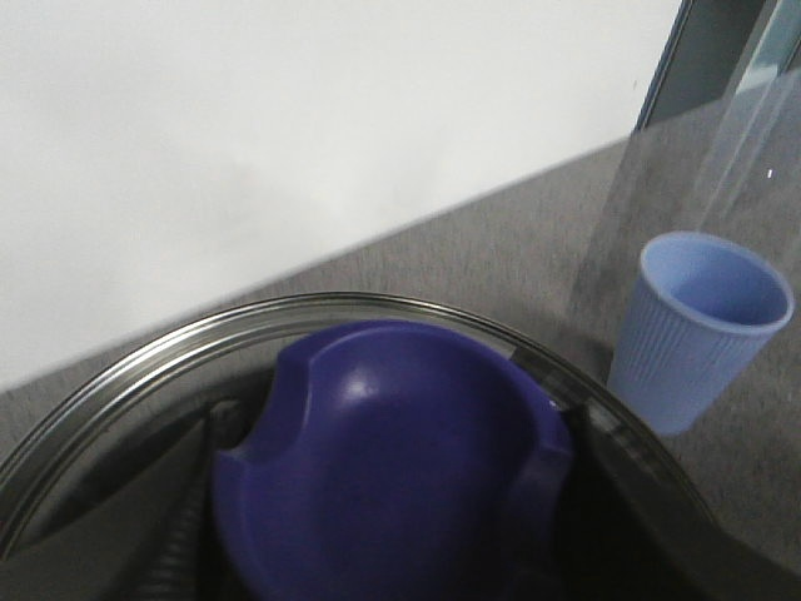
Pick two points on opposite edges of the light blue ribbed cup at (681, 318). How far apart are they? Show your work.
True size ≈ 7.4 cm
Edge pixels: (637, 278), (739, 372)
Apparent size = sqrt((739 - 637)^2 + (372 - 278)^2) = 139 px
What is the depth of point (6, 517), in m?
0.134
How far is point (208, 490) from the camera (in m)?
0.089
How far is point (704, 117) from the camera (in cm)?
79.0
